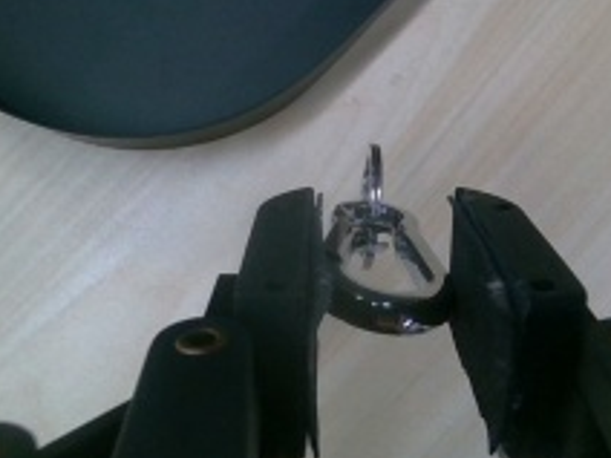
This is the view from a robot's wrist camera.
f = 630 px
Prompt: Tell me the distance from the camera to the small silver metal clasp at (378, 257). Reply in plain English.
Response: The distance between the camera and the small silver metal clasp at (378, 257) comes out to 113 mm.

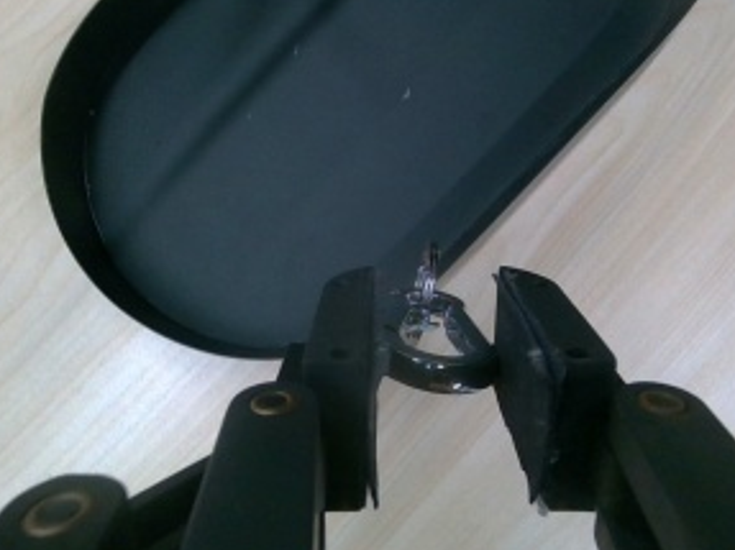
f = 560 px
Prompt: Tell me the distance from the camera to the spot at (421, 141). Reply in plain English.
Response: The distance between the camera and the spot at (421, 141) comes out to 228 mm.

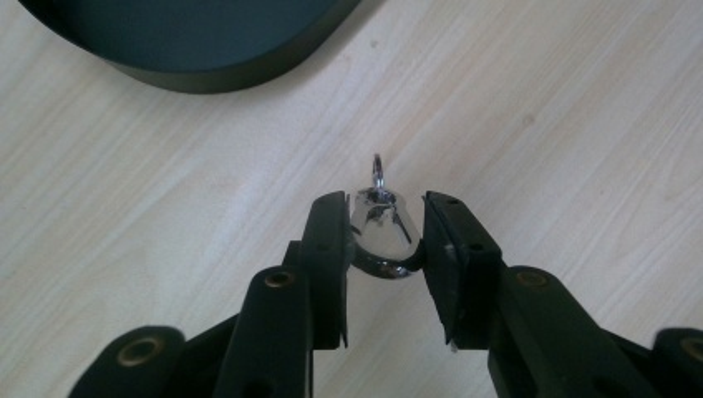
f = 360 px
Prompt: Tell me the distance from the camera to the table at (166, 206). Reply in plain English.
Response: The distance between the camera and the table at (166, 206) comes out to 167 mm.

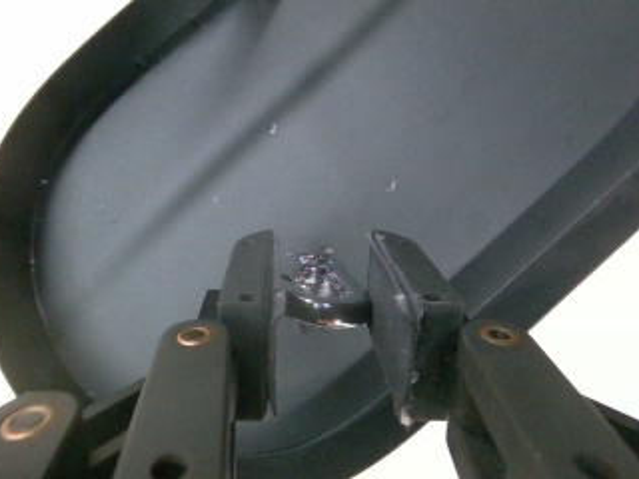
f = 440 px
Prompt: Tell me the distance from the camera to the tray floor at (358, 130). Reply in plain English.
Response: The distance between the camera and the tray floor at (358, 130) comes out to 161 mm.

